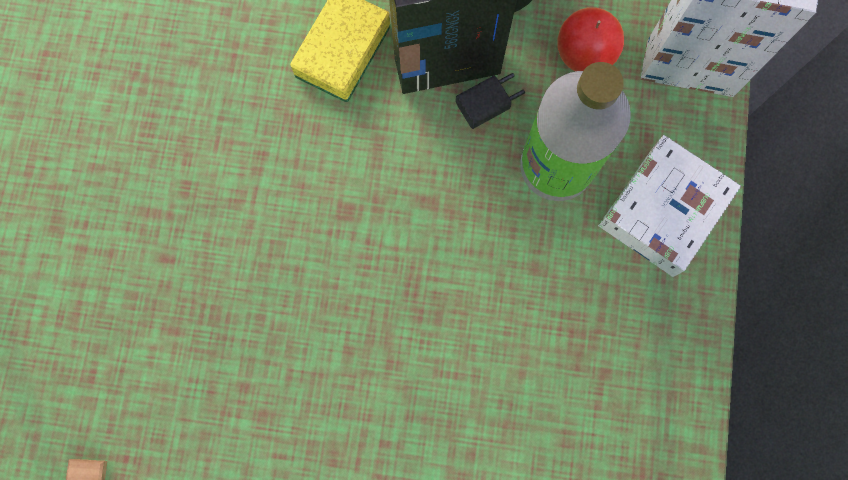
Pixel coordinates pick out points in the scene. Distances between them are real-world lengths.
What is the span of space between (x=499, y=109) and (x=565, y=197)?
0.331 feet

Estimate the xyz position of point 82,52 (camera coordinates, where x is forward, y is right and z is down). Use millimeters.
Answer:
(765, -327, -179)

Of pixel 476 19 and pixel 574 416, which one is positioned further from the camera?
pixel 574 416

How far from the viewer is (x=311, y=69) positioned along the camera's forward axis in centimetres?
73.0

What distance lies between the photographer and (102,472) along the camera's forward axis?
0.676 m

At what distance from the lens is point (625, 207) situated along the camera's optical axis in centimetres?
69.6

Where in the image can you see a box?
(669,206)

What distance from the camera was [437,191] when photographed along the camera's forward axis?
2.413 feet

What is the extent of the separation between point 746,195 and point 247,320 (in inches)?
50.95

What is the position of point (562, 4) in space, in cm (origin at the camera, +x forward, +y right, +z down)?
(77.4, 13.4, -22.8)

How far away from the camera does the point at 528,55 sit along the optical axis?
30.03 inches

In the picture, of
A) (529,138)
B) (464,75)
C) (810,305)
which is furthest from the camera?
(810,305)

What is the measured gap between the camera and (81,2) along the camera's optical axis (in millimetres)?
776

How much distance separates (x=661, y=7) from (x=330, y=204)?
37.1cm

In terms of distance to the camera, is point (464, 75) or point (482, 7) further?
point (464, 75)

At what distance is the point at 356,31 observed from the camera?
0.738 m

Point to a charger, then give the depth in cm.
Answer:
[485,100], 73.2 cm

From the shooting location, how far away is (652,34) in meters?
0.742

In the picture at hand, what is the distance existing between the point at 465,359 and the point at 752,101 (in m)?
1.311
